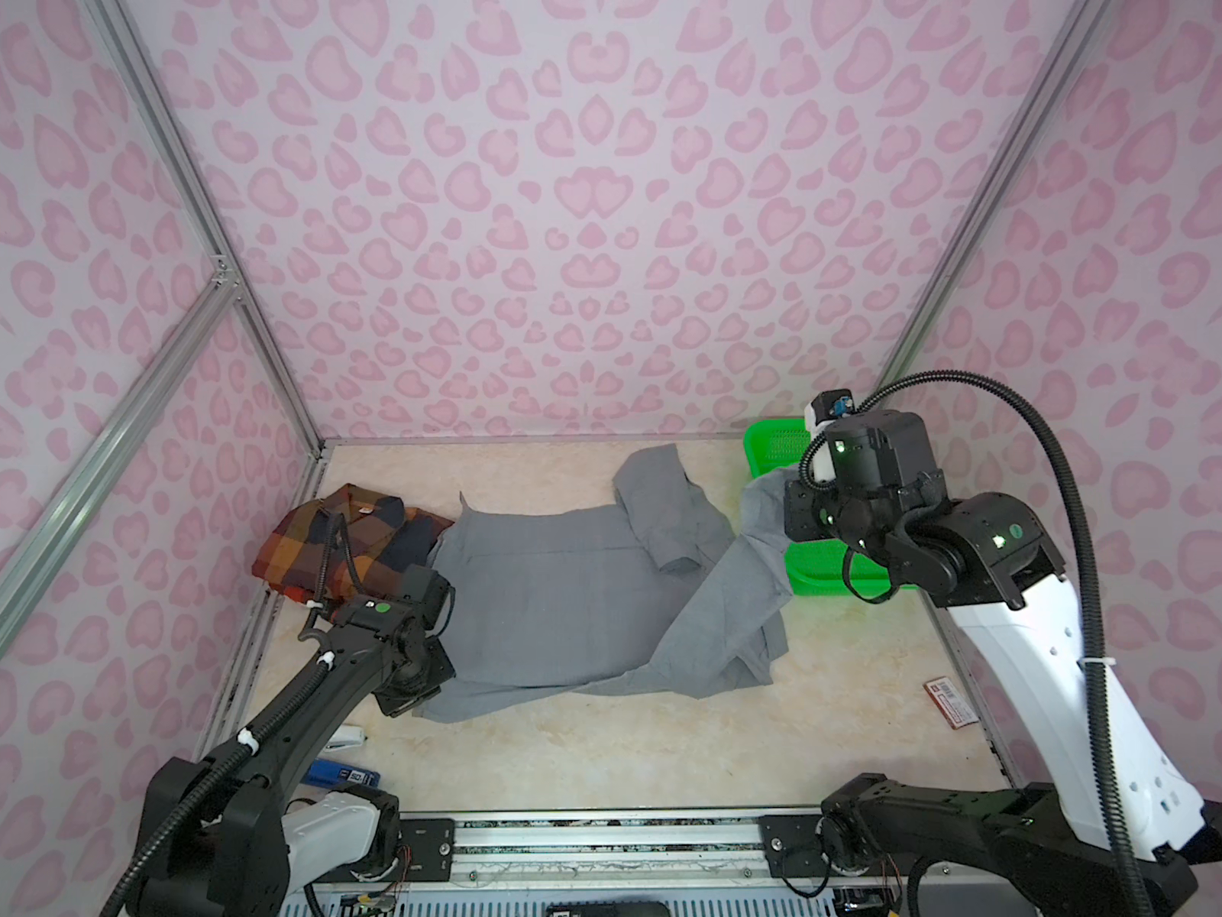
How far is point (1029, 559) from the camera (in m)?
0.399
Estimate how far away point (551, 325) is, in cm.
105.4
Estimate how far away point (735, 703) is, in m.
0.874
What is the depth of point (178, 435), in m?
0.854
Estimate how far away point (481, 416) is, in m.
1.220
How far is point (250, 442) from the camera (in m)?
1.045
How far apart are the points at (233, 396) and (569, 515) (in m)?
0.629
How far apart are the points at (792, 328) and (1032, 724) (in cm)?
81.4
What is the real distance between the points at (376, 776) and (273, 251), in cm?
83.5
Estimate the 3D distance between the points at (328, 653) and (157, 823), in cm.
16.2
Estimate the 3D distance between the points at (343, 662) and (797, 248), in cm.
92.4
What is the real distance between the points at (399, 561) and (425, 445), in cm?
35.0
